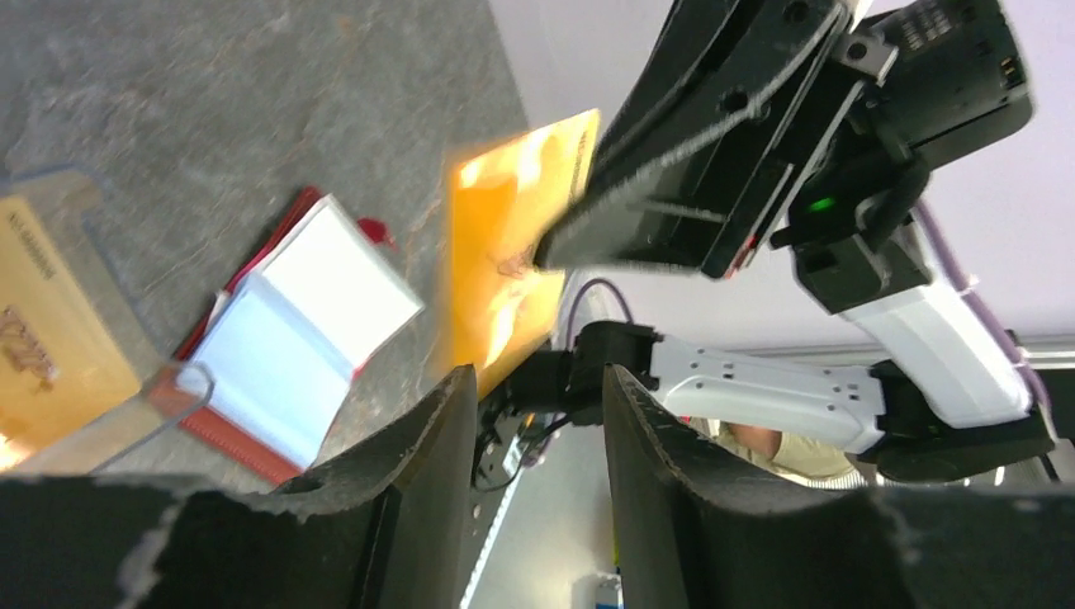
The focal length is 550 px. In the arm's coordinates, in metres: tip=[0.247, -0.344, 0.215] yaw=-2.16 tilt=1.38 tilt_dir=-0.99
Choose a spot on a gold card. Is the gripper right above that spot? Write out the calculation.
Gold card: at (69, 377)
Going straight down, the gripper lands at: (119, 402)
Offset right in the picture ≈ -0.027 m
Offset up in the picture ≈ 0.007 m
Picture right, in the arm's axes = (cos(yaw), sin(yaw)) = (cos(-2.16), sin(-2.16)) = (-0.556, -0.831)
Picture up, in the arm's axes = (-sin(yaw), cos(yaw)) = (0.831, -0.556)
Move = offset right × picture right + offset up × picture up = -0.027 × (-0.556, -0.831) + 0.007 × (0.831, -0.556) = (0.021, 0.019) m
Target = tip + move = (0.247, -0.344) + (0.021, 0.019) = (0.268, -0.325) m
Distance to move = √(0.021² + 0.019²) = 0.028 m
Lined up (within 0.02 m)? 0.028 ≥ 0.02, so no
